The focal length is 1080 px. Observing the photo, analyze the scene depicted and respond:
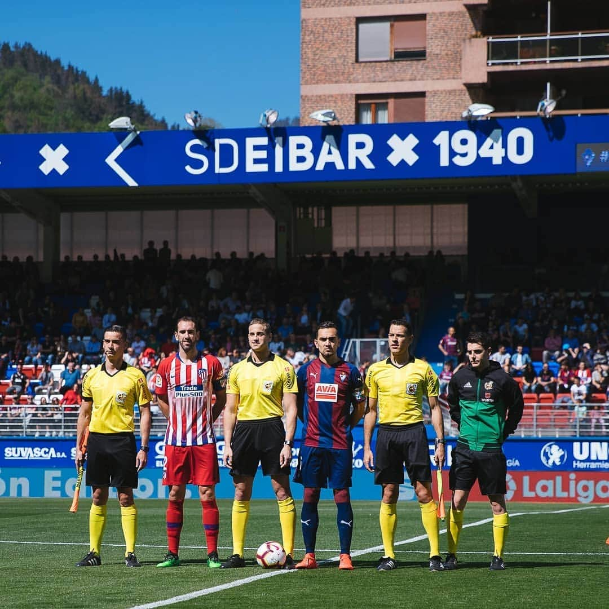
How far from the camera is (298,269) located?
3594 cm

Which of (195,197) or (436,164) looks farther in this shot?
(195,197)

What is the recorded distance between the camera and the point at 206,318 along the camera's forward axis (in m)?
32.9

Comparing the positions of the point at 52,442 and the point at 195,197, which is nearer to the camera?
the point at 52,442

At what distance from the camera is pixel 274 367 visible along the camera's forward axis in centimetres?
979

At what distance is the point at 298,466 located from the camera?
9.74 meters

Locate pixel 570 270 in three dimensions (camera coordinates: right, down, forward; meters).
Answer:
(8.17, -1.05, 33.22)

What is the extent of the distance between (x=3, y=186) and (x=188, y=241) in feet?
27.6

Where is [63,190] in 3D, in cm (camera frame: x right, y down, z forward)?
(-785, -372, 3528)

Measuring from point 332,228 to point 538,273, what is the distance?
7280 millimetres

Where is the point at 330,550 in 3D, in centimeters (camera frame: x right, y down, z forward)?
(27, 261, 1147)

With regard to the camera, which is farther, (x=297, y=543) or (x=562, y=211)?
(x=562, y=211)

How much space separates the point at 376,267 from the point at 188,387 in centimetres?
2447

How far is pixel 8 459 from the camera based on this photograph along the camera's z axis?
2683 cm

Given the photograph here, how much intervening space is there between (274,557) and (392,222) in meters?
28.1

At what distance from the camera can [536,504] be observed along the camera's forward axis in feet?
72.4

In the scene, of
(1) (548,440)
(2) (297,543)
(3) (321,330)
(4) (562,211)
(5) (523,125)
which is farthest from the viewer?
(4) (562,211)

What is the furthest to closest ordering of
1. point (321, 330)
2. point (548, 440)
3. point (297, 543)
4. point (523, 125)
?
point (523, 125) > point (548, 440) > point (297, 543) > point (321, 330)

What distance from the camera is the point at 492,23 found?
39812 millimetres

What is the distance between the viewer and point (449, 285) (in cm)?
3438

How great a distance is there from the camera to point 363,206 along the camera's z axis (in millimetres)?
36938

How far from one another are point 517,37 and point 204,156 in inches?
516

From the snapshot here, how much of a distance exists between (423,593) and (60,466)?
19.7 meters
